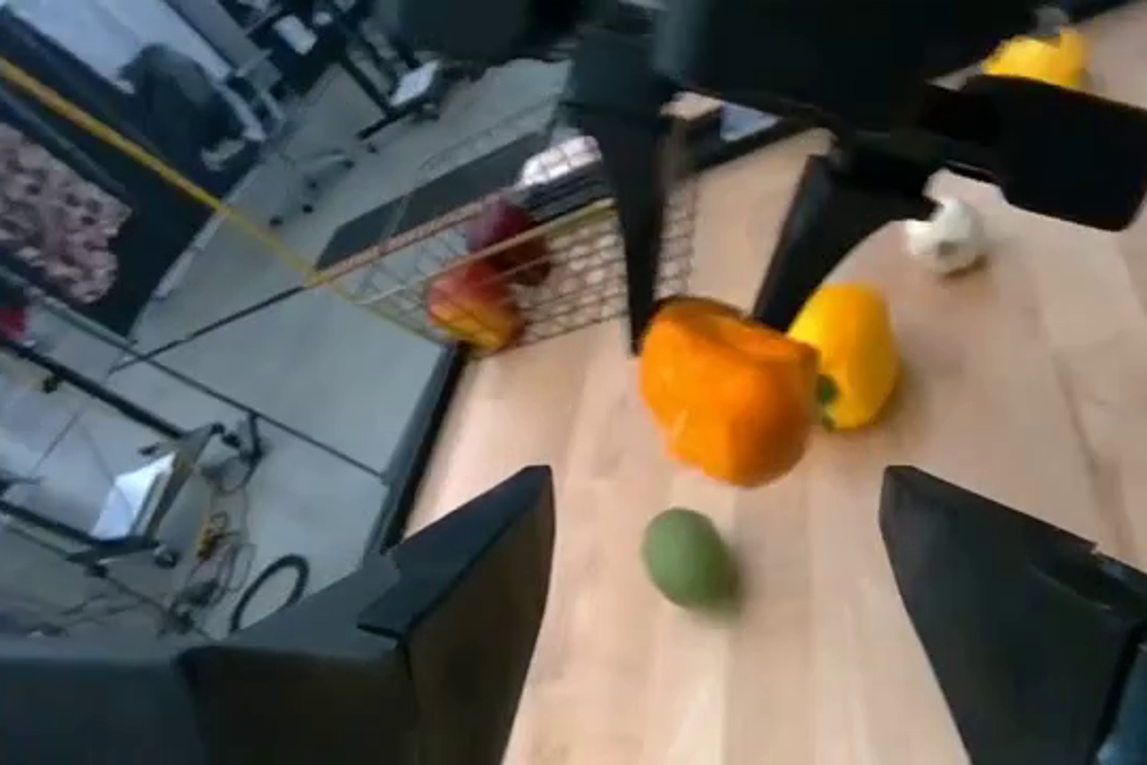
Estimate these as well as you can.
Ignore everything else; how wide is the small round green fruit?
The small round green fruit: about 4.4 centimetres.
Is the orange pepper located at (721, 394) or is the yellow pepper located at (854, 351) the farther one from the camera?
I think the yellow pepper.
Tell me the distance between the camera and the small round green fruit.
Looks like 37.0 centimetres.
